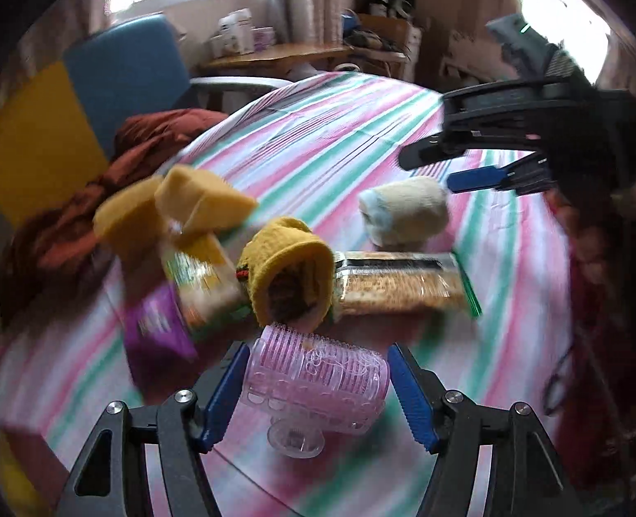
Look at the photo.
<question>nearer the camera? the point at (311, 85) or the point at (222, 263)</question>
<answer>point at (222, 263)</answer>
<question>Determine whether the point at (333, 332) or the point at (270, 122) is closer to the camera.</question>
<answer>point at (333, 332)</answer>
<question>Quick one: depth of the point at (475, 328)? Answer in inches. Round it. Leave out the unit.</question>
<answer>6</answer>
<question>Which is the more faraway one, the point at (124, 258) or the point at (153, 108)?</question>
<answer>point at (153, 108)</answer>
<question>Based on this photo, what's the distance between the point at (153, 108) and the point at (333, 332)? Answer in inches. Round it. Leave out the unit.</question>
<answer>35</answer>
